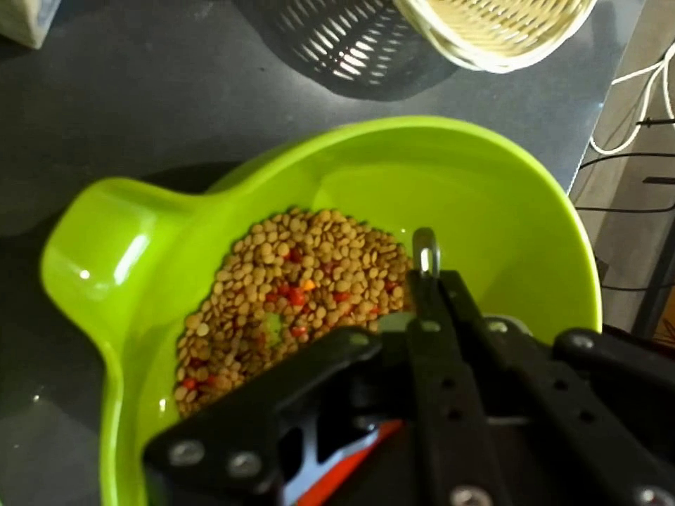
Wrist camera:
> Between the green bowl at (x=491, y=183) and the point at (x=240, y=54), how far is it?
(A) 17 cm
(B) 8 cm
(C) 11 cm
C
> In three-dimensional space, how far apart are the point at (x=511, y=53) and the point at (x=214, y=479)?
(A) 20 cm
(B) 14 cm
A
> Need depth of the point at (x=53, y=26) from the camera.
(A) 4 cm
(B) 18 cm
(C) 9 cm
B
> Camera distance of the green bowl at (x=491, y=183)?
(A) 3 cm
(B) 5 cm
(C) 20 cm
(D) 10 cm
C
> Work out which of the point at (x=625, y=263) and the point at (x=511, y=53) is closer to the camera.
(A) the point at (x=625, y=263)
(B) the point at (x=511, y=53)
B
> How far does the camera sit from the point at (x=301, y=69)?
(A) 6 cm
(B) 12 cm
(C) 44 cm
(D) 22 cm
D
